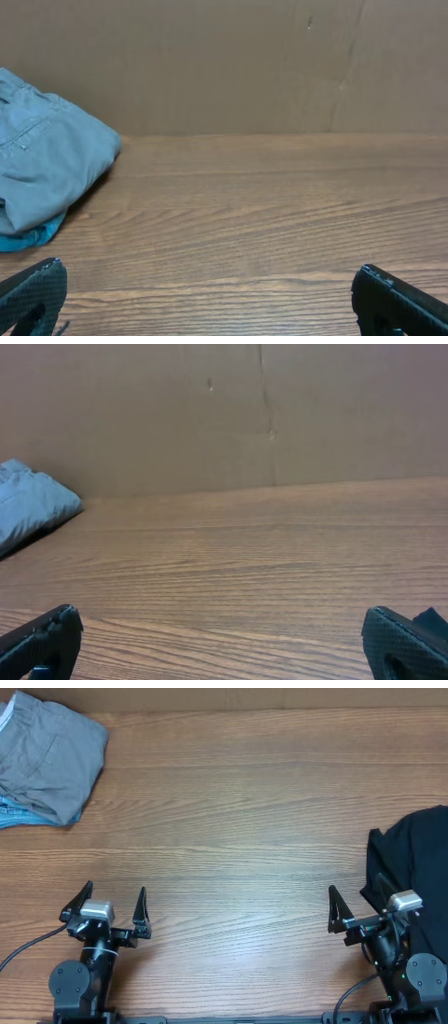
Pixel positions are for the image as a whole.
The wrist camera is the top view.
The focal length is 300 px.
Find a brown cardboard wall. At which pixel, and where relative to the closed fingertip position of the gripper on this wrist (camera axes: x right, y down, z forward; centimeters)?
(220,64), offset (-0.2, -22.4, 46.3)

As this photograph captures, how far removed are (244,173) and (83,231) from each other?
0.257 metres

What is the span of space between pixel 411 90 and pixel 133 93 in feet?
1.921

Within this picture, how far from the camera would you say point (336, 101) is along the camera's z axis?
0.648 m

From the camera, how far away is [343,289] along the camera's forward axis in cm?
30.7

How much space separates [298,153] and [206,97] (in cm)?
20.8

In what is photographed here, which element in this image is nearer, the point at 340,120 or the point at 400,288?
the point at 400,288

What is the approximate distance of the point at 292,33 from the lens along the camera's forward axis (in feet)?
1.822

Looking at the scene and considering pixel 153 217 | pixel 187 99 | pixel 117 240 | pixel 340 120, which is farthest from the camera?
pixel 340 120

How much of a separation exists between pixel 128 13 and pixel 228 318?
470mm

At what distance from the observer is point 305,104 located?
0.636 m

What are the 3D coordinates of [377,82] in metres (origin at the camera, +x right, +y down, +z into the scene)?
(0.320, -0.178, 0.643)

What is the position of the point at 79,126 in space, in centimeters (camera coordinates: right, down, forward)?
(-21.8, -6.2, 44.6)

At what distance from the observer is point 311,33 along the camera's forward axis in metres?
0.564

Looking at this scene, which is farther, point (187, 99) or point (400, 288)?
point (187, 99)

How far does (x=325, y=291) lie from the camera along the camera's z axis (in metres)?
0.303

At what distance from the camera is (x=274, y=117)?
2.090ft

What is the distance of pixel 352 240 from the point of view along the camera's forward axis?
37.3 cm
